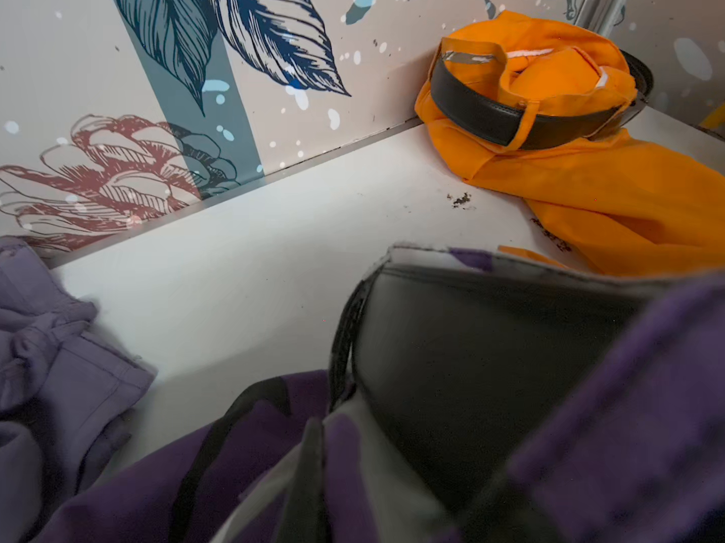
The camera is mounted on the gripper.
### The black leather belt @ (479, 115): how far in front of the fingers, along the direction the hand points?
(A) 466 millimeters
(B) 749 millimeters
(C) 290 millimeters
(C)

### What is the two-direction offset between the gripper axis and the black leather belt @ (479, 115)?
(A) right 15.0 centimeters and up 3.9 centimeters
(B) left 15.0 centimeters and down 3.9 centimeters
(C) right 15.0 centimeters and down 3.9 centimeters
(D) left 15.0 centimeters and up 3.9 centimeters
(A)

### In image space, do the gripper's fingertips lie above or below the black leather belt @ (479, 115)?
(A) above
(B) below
(B)

